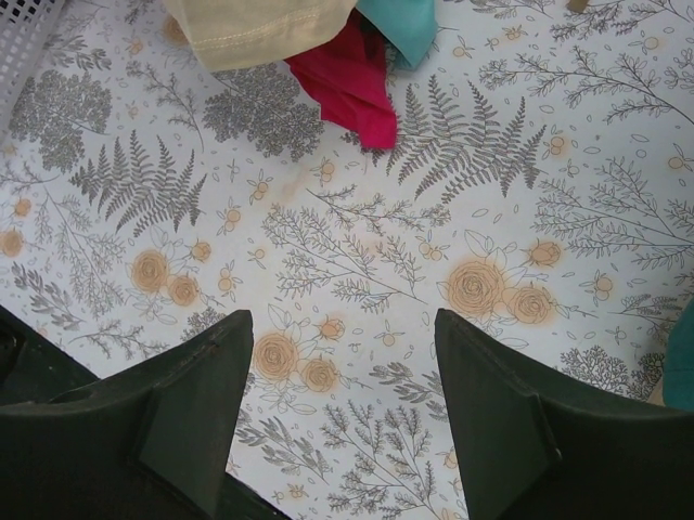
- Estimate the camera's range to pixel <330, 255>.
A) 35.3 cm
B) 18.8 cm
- A)
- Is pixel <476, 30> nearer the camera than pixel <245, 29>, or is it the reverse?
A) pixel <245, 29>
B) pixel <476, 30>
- A)
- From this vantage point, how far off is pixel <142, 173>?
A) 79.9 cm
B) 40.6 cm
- B)
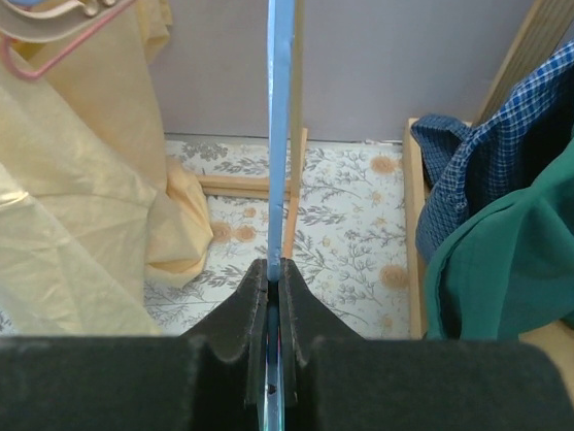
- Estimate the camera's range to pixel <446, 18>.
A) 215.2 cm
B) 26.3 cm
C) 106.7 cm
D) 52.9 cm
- D)
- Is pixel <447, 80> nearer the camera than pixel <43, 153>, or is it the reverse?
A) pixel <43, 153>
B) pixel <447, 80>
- A)
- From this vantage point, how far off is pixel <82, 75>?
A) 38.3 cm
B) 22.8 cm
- A)
